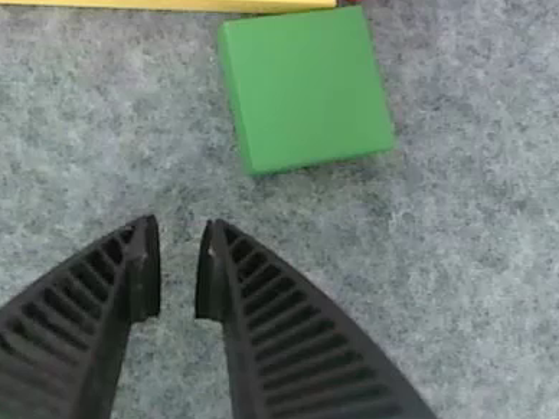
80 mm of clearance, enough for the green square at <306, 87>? Yes
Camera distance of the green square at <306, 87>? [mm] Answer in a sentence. From where the picture was taken, the green square at <306, 87> is about 157 mm away.
